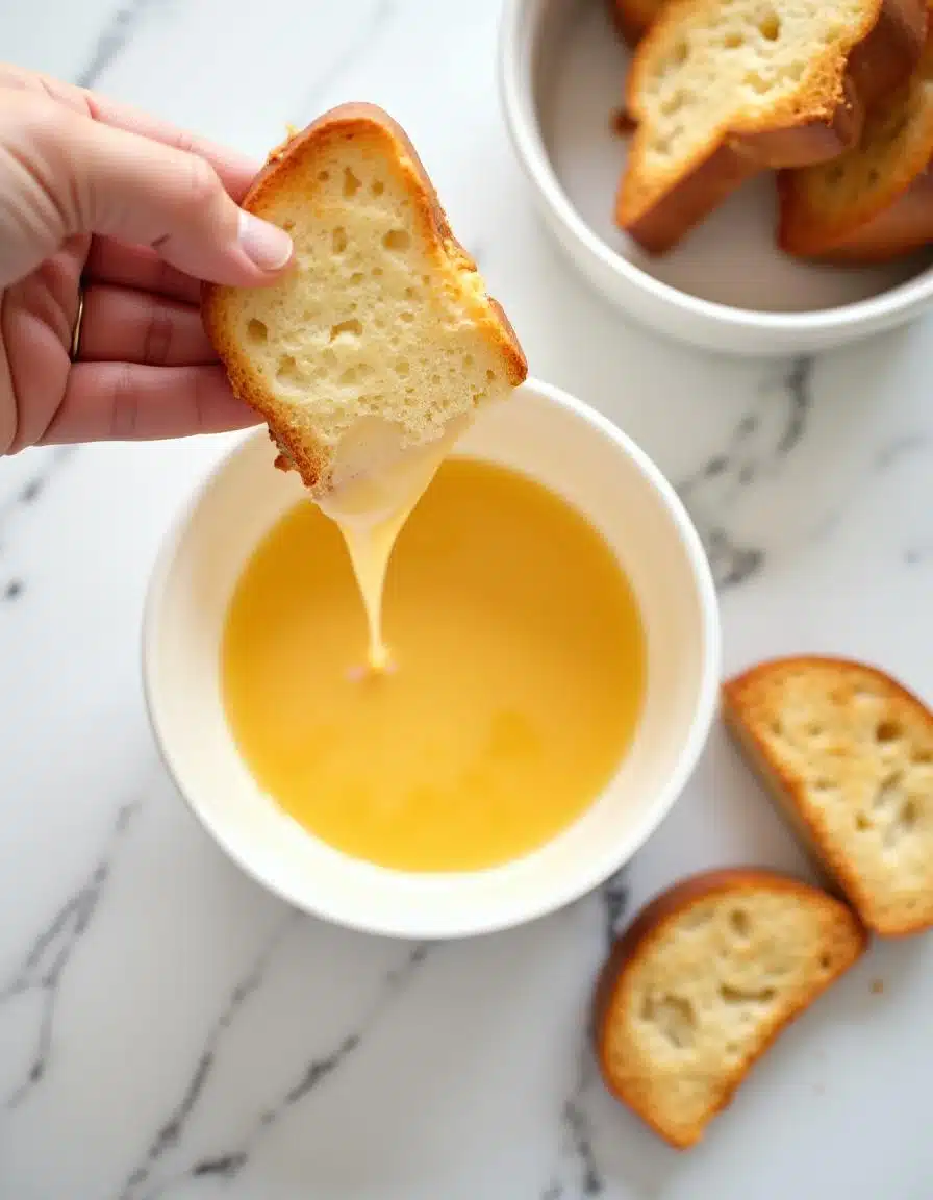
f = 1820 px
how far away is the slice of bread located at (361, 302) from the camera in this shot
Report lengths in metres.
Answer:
0.407 metres
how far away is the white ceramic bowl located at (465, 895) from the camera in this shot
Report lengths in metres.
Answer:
0.466 metres
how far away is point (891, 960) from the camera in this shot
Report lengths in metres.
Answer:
0.489 metres
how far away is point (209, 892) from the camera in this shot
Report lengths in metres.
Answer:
0.482 metres
